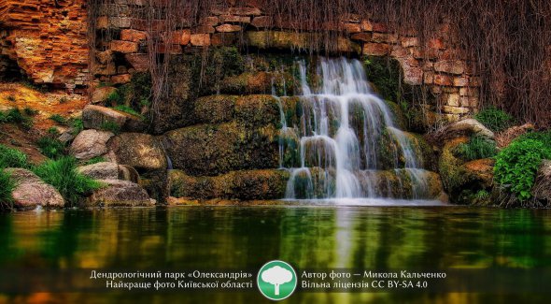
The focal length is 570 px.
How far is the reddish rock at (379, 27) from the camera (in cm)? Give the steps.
Opposite edges: (372, 27), (387, 29)
True size ≈ 35.0 cm
Size in pixels = √((387 − 372)² + (29 − 27)²) = 15 px
Depth = focal length × true size / size in pixels = 570 × 35.0 / 15 = 1330.0 cm
